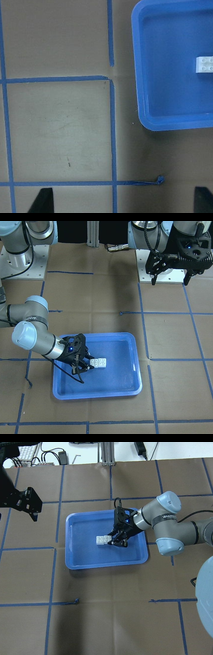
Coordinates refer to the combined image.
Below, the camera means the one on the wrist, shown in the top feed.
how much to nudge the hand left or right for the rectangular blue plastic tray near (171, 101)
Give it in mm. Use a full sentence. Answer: The horizontal offset in the image from the tool tip to the rectangular blue plastic tray near (171, 101) is 123mm to the right.
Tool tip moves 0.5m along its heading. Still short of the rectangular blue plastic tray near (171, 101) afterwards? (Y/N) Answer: N
